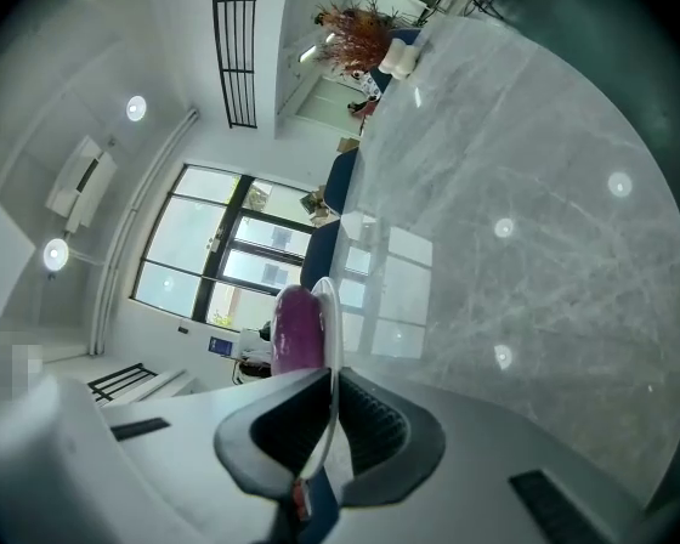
**Does the surface at (217, 170) appear closer to the camera than the surface at (423, 191) in this picture?
1. No
2. Yes**
1

**Estimate the camera's range to the surface at (373, 254).
1. 18.1 centimetres
2. 33.1 centimetres**
2

**Figure out whether the surface at (366, 282) or the surface at (293, 186) is nearer the camera.
1. the surface at (366, 282)
2. the surface at (293, 186)**
1

**How far is the surface at (373, 254) located from the surface at (311, 182)?
1. 137.4 centimetres
2. 442.8 centimetres
3. 246.7 centimetres**
2

**What's the z-distance of the surface at (485, 349) from the camera?
1. 9.7 centimetres
2. 13.9 centimetres
3. 4.7 centimetres
4. 6.8 centimetres**
1

**Depth reading at the surface at (311, 182)?
1. 415.6 centimetres
2. 223.2 centimetres
3. 773.8 centimetres
4. 119.9 centimetres**
1

**Calculate the distance from the surface at (366, 282) to the surface at (423, 191).
1. 8.8 centimetres
2. 17.6 centimetres**
2

